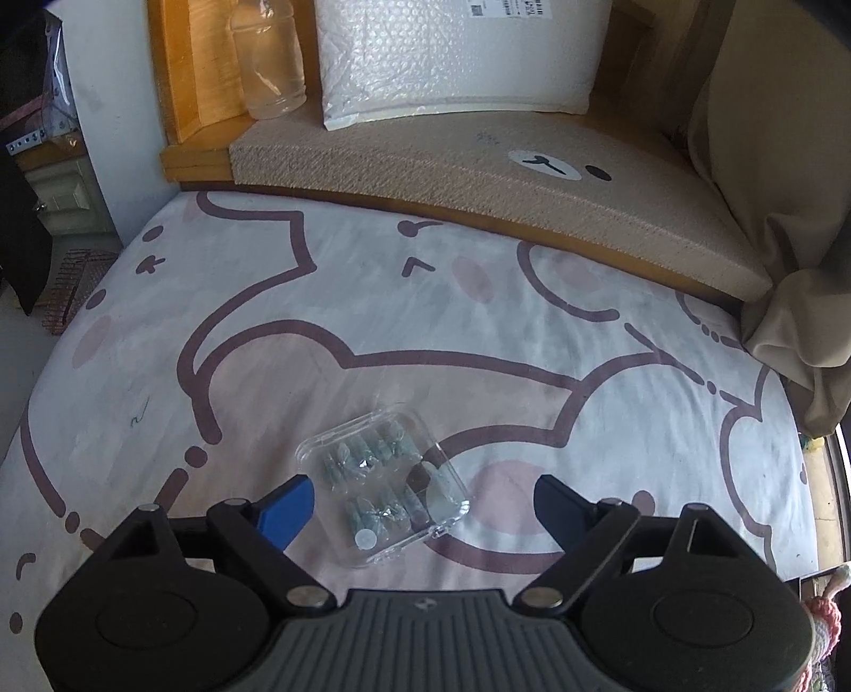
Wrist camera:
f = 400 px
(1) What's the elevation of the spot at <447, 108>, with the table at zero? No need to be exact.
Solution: It's 7 cm up.
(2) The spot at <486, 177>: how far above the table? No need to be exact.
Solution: Its height is 6 cm.
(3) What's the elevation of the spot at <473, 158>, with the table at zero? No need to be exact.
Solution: It's 6 cm up.
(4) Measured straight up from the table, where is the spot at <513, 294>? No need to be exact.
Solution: Its height is 0 cm.
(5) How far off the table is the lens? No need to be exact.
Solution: It's 20 cm up.
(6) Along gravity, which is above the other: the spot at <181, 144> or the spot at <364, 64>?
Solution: The spot at <364, 64> is higher.
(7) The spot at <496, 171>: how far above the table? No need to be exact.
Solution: It's 6 cm up.
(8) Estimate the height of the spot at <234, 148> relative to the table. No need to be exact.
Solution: Its height is 6 cm.
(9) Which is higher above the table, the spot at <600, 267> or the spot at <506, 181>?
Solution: It's the spot at <506, 181>.
